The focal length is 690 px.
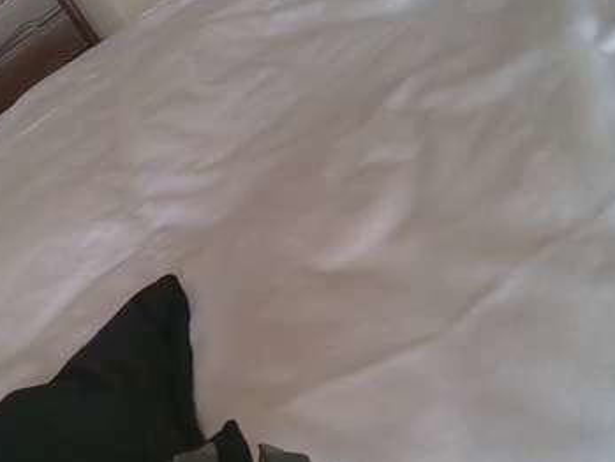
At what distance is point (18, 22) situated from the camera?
9.154 ft

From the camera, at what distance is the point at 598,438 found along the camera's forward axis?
211 mm

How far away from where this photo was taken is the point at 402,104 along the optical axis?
16.56 inches

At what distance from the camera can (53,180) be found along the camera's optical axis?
0.738 metres

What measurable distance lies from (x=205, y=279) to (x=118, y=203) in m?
0.228

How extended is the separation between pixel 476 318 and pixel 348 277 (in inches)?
2.82

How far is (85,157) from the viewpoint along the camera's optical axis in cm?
74.7

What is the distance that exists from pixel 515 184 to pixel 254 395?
0.466ft

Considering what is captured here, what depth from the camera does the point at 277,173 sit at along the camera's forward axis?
0.482 metres

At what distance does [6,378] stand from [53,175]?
353 mm

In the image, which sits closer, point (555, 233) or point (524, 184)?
point (555, 233)

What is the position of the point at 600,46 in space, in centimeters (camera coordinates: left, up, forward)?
(-13.6, 8.5, 36.0)

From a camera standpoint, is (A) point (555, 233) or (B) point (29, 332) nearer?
(A) point (555, 233)

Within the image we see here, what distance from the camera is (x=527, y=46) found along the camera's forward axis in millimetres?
391

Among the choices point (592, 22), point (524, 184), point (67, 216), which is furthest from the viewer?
point (67, 216)

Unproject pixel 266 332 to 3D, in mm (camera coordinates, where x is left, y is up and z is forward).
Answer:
(19, -48, 323)

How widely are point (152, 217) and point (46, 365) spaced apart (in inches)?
5.93

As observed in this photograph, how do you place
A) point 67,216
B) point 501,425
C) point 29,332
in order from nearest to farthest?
point 501,425 < point 29,332 < point 67,216

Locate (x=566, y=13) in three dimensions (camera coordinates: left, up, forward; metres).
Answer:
(-0.131, 0.111, 0.394)

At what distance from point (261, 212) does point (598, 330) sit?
222 millimetres

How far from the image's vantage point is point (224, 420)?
29.3 cm

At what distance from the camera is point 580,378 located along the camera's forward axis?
0.229m

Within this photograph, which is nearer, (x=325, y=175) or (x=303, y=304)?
(x=303, y=304)
